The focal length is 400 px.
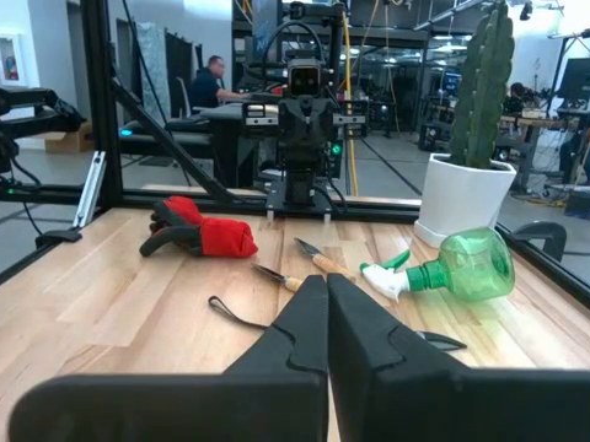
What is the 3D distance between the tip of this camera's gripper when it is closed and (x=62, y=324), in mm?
386

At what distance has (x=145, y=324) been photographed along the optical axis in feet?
1.328

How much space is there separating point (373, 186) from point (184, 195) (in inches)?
158.08

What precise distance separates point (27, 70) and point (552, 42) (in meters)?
6.660

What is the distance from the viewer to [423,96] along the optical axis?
603.0 cm

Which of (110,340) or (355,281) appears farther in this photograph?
(355,281)

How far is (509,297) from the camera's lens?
20.22 inches

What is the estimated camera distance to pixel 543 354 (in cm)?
40.5

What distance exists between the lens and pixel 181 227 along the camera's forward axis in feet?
1.800

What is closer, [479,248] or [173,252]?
[479,248]

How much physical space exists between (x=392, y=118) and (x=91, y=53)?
5990 millimetres

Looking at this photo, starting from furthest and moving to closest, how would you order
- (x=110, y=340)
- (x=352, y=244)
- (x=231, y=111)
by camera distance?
(x=231, y=111) > (x=352, y=244) > (x=110, y=340)

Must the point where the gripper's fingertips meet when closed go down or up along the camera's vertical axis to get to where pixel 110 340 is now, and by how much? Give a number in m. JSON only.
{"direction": "down", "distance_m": 0.096}

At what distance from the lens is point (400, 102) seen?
6143 mm

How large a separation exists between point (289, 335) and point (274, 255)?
52.2 cm

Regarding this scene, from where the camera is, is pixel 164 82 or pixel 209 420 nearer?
pixel 209 420

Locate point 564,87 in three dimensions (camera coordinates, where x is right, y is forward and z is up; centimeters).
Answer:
(300.1, 445.5, 148.4)

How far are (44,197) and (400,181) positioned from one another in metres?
4.548

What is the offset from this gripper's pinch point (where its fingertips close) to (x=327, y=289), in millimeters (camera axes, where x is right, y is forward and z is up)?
(-1, -15, 3)

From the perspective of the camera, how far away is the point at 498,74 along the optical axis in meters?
0.588

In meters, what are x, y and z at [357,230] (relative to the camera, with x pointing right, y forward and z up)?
(0.111, 0.717, -0.017)

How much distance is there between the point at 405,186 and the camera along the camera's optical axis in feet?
15.581

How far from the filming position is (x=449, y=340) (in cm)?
41.0

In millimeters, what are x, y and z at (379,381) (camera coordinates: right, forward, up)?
(13, 62, -25)

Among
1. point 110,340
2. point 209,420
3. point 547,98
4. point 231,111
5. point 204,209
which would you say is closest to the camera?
point 209,420

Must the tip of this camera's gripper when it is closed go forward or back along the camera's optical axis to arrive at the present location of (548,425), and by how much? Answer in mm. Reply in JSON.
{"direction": "back", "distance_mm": 73}

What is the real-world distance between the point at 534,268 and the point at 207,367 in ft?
1.684
